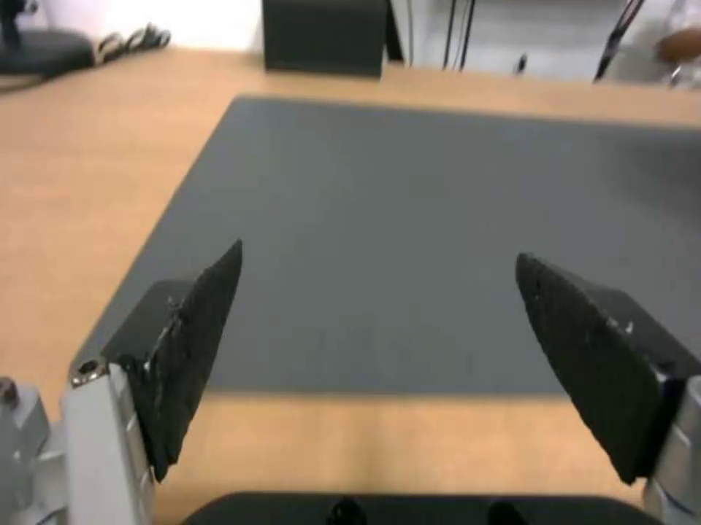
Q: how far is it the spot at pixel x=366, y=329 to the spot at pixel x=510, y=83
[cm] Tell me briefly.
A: It's about 60.2 cm.
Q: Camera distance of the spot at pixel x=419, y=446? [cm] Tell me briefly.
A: Approximately 18.2 cm.
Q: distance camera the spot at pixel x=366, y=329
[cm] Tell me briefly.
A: Maybe 22.9 cm.
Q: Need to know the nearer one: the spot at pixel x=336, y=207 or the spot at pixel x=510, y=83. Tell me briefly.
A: The spot at pixel x=336, y=207 is nearer the lens.
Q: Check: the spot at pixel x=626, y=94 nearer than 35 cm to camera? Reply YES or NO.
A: NO
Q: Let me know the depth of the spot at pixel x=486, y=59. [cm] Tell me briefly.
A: The camera is 293.0 cm from the spot at pixel x=486, y=59.
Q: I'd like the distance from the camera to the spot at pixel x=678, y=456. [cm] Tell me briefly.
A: It's roughly 7.0 cm from the lens.
